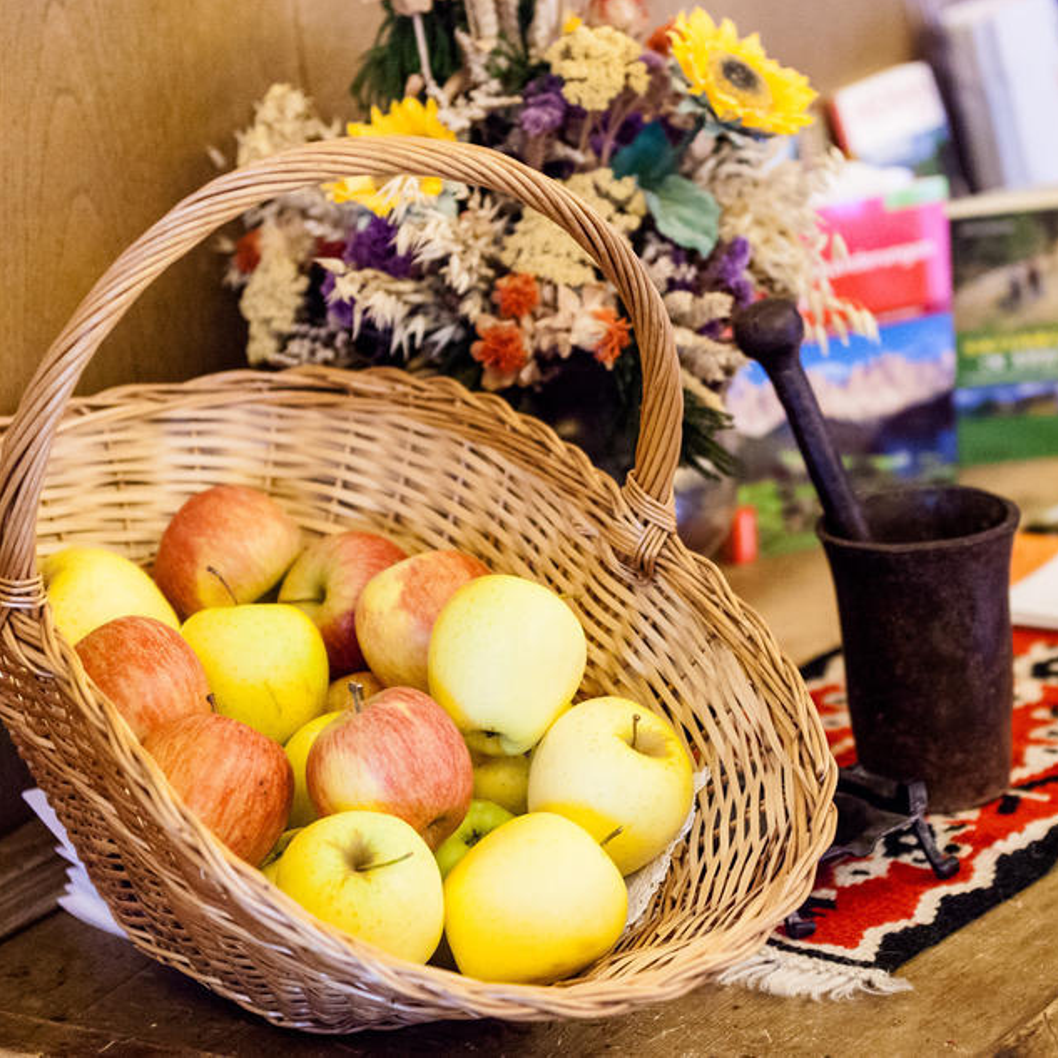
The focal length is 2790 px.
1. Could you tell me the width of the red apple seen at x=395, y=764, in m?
About 0.073 m.
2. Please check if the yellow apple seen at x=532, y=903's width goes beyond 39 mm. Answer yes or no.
Yes.
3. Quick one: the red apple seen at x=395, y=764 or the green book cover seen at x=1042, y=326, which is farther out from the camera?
The green book cover.
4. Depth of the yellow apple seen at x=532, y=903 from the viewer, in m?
About 1.224 m.
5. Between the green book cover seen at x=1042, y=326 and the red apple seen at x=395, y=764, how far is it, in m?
About 0.823 m.
